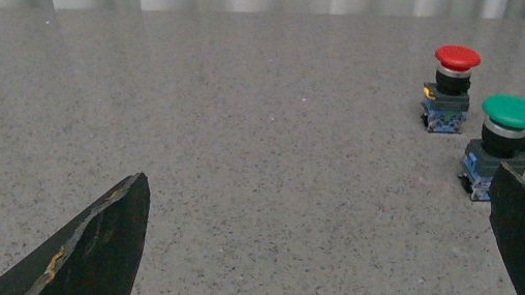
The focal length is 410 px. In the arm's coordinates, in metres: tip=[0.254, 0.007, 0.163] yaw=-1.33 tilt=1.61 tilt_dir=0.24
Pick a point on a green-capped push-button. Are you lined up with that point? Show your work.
Green-capped push-button: at (502, 137)
Going straight down, the gripper lands: below the image
Gap right in the image: about 0.152 m
Gap up in the image: about 0.156 m
Image right, in the arm's axes = (cos(yaw), sin(yaw)) = (cos(-1.33), sin(-1.33)) = (0.238, -0.971)
Image up, in the arm's axes = (-sin(yaw), cos(yaw)) = (0.971, 0.238)
Move = gap right * image right + gap up * image up = 0.152 * (0.238, -0.971) + 0.156 * (0.971, 0.238) = (0.188, -0.110) m
Goal = tip + move = (0.254, 0.007) + (0.188, -0.110) = (0.442, -0.103) m
Length of the move = sqrt(0.188^2 + (-0.110)^2) = 0.218 m
Lined up (within 0.02 m)? 0.218 >= 0.02, so no
